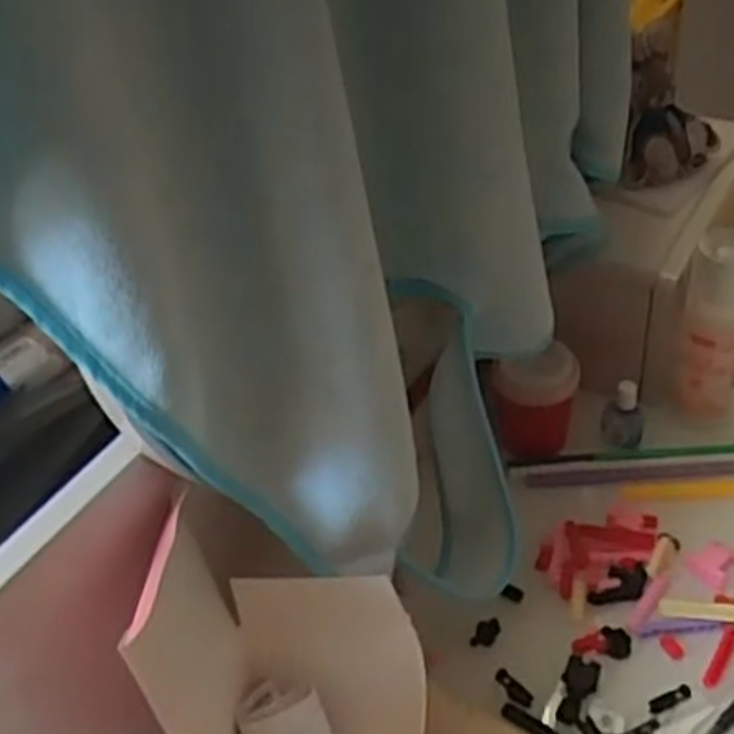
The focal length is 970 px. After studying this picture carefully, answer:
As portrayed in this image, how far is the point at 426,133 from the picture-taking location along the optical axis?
0.422m

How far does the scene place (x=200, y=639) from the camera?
0.491 m

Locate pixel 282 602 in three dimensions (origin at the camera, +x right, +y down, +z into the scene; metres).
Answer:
(-0.041, 0.115, 0.483)

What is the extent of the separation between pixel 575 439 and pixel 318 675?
0.351 metres

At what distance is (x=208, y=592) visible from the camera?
1.606ft

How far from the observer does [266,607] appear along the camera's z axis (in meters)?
0.485

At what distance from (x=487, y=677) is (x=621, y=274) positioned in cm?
30.3

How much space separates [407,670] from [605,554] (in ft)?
0.618

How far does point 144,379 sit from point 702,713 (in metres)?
0.377

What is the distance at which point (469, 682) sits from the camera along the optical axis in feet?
1.885

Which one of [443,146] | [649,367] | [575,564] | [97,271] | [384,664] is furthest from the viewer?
[649,367]

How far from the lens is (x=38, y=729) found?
0.543 meters

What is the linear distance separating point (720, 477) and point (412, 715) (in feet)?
0.954

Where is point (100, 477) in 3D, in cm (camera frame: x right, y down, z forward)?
(-11.1, 4.6, 41.0)

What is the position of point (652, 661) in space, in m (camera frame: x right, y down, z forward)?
(0.169, 0.173, 0.573)

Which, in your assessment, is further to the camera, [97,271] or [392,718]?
[392,718]

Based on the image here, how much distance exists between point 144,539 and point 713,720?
1.069ft

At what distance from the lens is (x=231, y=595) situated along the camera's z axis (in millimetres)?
486

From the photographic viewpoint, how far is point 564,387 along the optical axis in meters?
0.653

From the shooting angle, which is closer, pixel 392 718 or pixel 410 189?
pixel 410 189

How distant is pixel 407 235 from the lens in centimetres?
46.5

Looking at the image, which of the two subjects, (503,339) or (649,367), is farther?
(649,367)

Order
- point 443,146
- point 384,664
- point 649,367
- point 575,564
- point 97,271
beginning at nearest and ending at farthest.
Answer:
point 97,271
point 443,146
point 384,664
point 575,564
point 649,367
